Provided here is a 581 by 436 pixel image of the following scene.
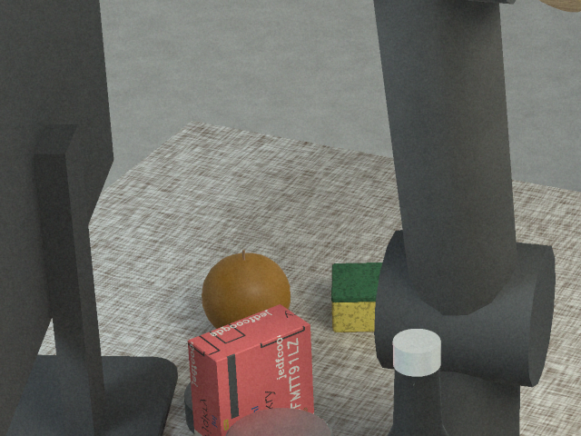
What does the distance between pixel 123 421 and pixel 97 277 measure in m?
0.28

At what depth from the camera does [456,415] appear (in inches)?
59.18

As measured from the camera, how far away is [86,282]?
1642 mm

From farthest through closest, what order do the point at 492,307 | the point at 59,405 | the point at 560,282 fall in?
the point at 560,282
the point at 59,405
the point at 492,307

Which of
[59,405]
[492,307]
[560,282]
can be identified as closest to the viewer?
[492,307]

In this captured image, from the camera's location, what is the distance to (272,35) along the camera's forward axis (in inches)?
182.72

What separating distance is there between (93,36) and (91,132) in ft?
0.29

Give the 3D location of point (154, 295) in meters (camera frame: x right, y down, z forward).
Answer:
(-0.131, 0.075, 1.916)

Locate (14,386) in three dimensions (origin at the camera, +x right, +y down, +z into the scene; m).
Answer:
(-0.210, 0.128, 1.506)

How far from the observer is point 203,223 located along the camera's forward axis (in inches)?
80.47

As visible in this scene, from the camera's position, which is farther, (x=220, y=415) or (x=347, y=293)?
(x=347, y=293)

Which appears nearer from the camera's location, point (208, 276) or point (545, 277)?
point (545, 277)

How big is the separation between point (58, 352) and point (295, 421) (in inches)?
10.32

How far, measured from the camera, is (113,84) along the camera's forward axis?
14.533 feet

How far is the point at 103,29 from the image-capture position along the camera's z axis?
471.9 centimetres

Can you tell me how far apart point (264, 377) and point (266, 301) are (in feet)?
0.97

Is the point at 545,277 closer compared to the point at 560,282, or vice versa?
the point at 545,277

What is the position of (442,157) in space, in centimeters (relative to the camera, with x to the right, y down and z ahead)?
(10.3, -4.1, 134.1)

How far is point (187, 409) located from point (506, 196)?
16.83 inches

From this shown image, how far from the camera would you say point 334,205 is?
6.785 ft

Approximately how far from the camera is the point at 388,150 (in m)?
4.07

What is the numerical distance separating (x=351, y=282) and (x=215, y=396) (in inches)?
14.97

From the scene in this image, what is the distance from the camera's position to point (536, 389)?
174.2 cm
